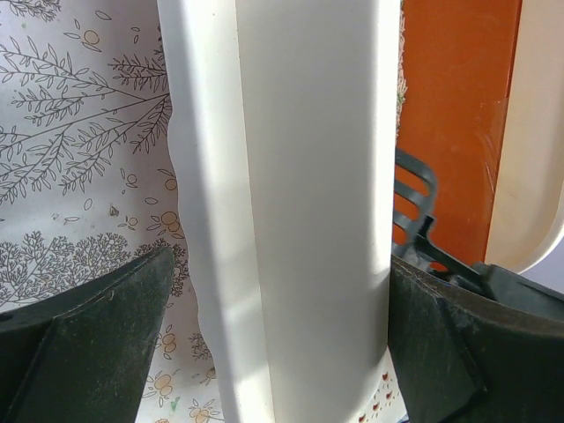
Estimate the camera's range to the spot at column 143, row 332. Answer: 11.6 centimeters
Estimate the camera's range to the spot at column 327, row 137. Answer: 11.0 centimeters
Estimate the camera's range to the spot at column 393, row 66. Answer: 9.7 centimeters
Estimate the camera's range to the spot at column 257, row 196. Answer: 13.4 centimeters
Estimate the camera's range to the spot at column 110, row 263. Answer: 22.6 centimeters
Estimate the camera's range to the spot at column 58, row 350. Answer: 7.1 centimeters
